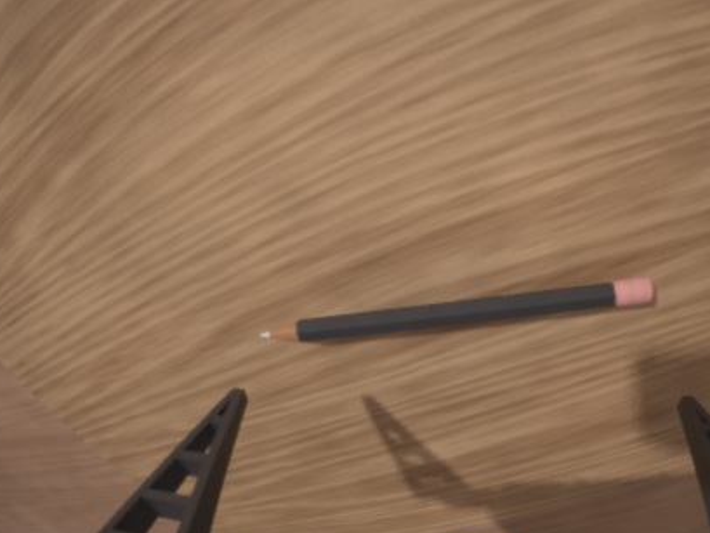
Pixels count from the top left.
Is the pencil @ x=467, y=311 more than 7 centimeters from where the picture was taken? Yes
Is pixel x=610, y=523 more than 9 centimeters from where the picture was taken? Yes
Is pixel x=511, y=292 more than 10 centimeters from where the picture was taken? Yes
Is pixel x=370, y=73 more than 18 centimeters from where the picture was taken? No
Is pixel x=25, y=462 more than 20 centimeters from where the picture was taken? Yes
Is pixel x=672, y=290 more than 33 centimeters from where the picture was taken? No
